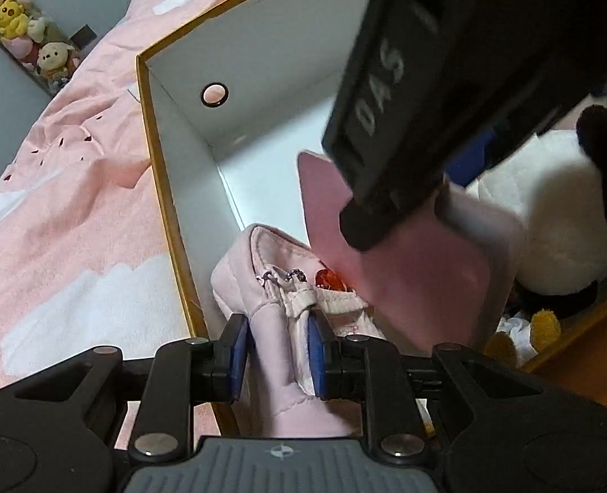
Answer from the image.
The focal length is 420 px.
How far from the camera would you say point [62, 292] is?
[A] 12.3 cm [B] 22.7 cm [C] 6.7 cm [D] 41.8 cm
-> [B]
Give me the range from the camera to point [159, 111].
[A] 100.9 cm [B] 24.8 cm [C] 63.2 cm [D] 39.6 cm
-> [B]
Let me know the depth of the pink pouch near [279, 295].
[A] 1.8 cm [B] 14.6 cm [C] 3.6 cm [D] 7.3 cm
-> [B]
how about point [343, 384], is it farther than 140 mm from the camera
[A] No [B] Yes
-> [A]
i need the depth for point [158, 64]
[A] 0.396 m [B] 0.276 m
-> [B]
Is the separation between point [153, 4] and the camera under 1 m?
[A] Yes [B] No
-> [A]
